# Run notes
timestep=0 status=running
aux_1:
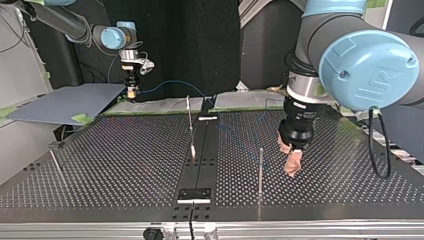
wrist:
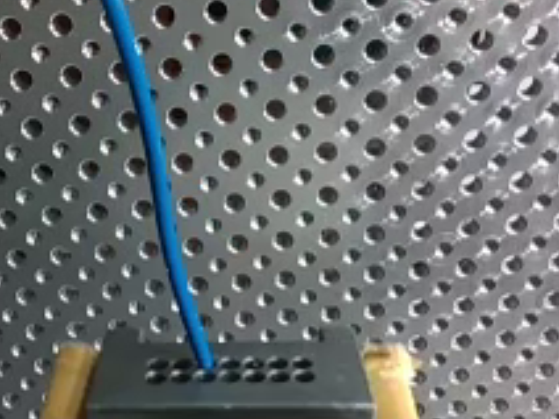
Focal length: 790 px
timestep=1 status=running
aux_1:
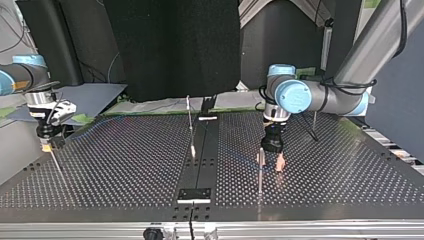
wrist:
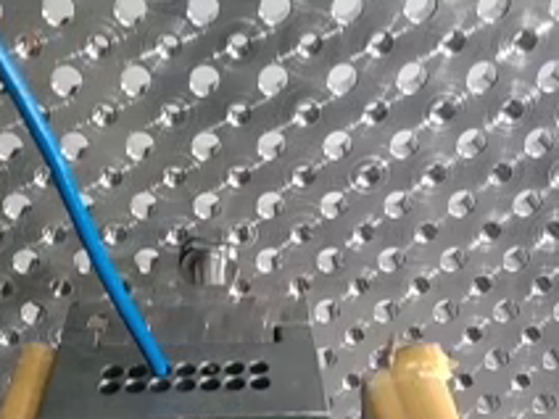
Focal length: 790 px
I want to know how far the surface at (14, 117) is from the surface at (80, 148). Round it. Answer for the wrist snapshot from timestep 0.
roughly 1 inch
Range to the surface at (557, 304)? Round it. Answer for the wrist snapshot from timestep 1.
roughly 11 inches
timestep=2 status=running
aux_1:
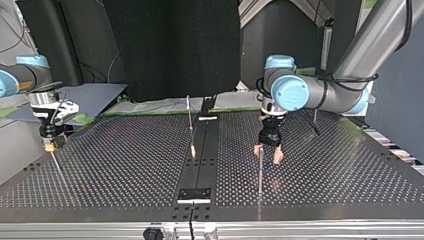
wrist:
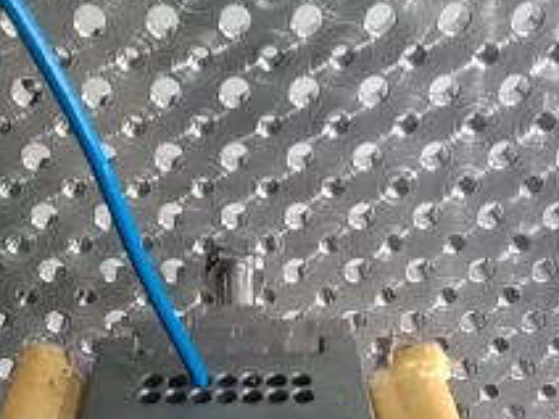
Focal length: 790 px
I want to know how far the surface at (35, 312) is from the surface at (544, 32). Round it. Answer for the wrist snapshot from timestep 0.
roughly 10 inches
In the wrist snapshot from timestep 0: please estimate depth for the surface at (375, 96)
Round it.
roughly 13 inches
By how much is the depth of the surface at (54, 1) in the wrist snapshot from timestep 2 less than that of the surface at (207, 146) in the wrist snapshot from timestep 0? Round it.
4 inches
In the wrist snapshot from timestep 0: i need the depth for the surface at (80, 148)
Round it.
roughly 13 inches
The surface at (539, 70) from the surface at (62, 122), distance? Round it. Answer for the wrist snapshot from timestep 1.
roughly 6 inches
